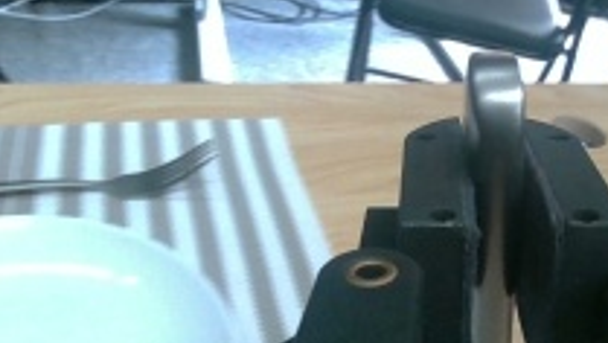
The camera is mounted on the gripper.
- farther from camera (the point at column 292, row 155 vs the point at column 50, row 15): the point at column 50, row 15
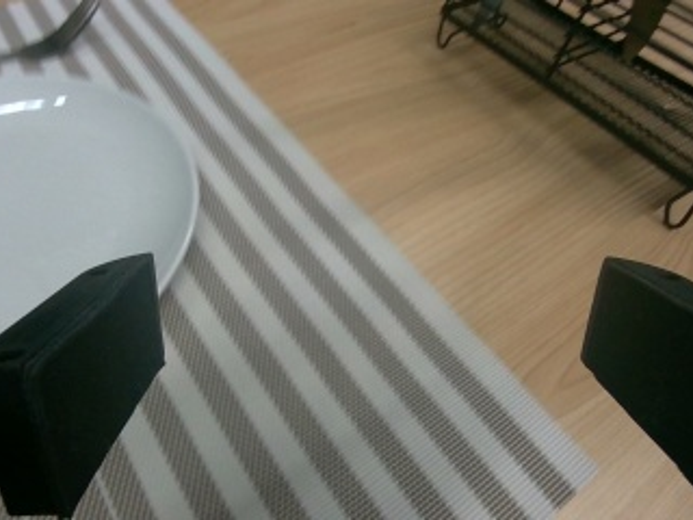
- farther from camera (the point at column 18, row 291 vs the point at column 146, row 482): the point at column 18, row 291
